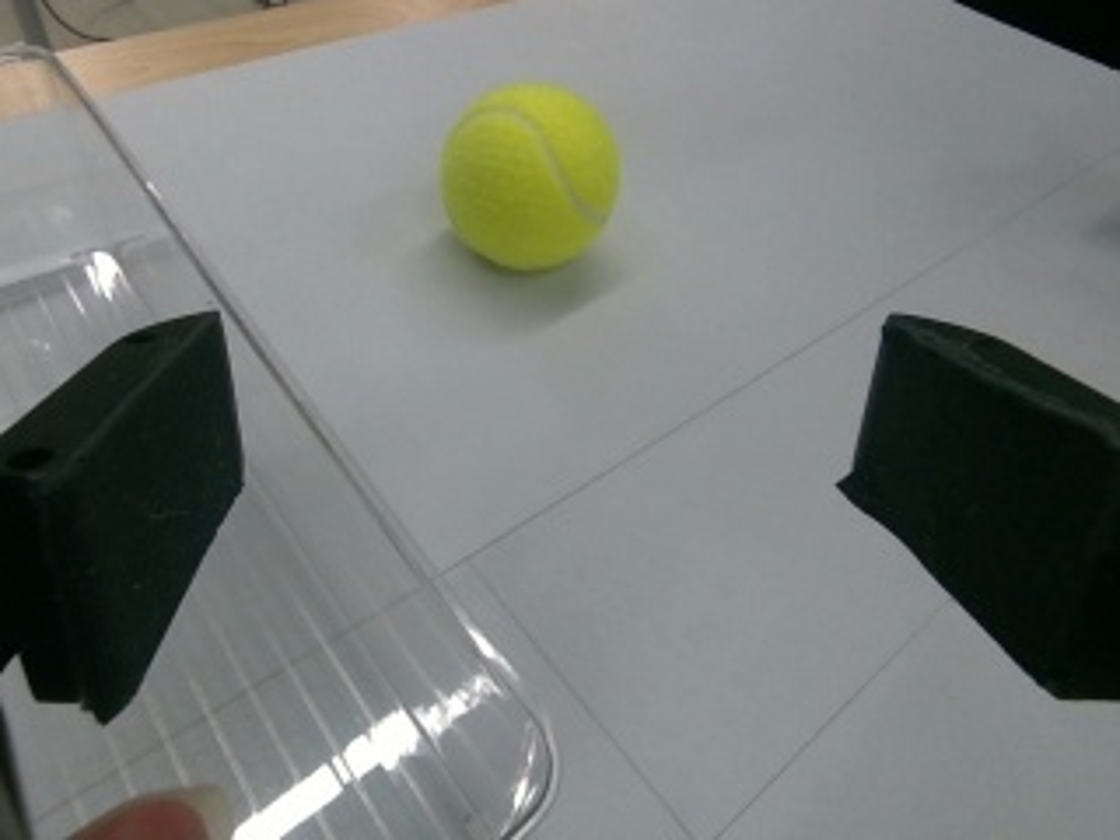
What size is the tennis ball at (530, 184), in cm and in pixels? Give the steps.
Actual span ≈ 6.3 cm
Edges: (530, 85), (530, 267)
Span in the image = 267 − 85 = 182 px
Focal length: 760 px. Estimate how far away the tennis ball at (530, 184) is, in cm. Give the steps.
Distance = focal length × actual span / span in the image = 760 × 6.3 / 182 = 26.3 cm
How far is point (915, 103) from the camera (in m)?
0.43
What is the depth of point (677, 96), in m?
0.41
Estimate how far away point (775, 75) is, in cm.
43.7
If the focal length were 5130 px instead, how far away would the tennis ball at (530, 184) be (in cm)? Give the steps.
Distance = focal length × actual span / span in the image = 5130 × 6.3 / 182 = 177.6 cm
